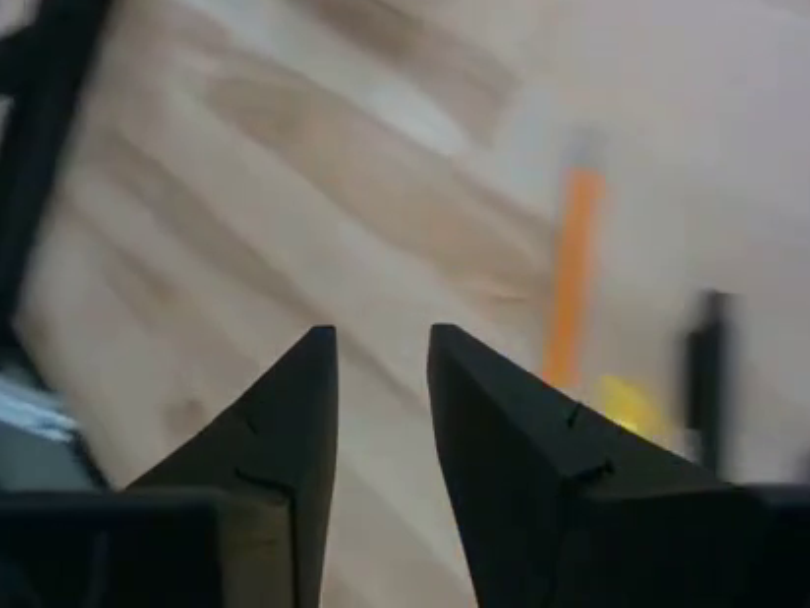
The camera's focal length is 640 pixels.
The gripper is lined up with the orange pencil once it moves 7.6 cm to the right and 0.1 cm up.
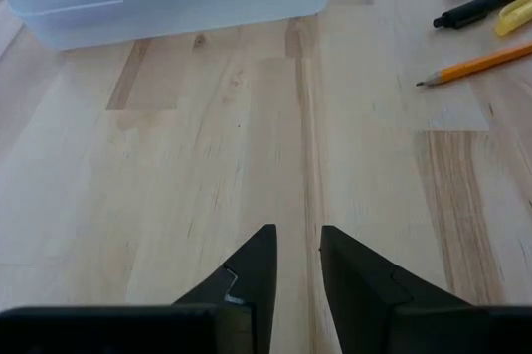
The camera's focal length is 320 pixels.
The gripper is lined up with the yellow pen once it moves 15.3 cm to the right and 8.4 cm up.
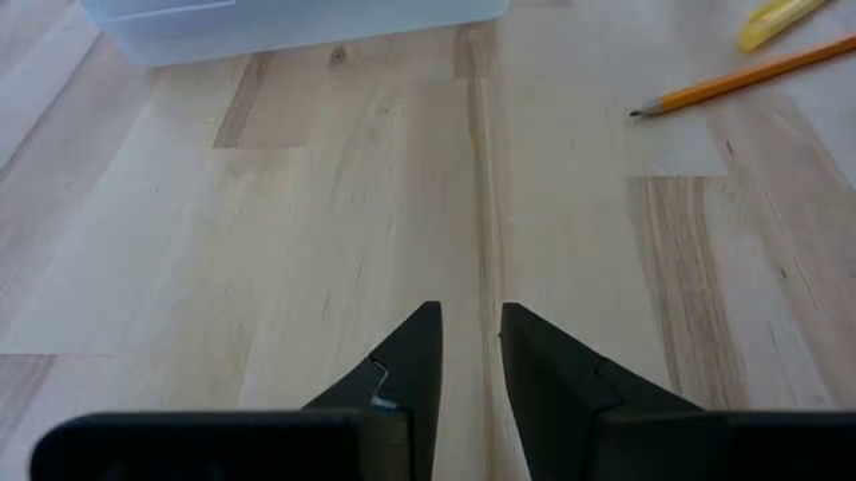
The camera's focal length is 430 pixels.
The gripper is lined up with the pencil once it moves 13.2 cm to the right and 5.9 cm up.
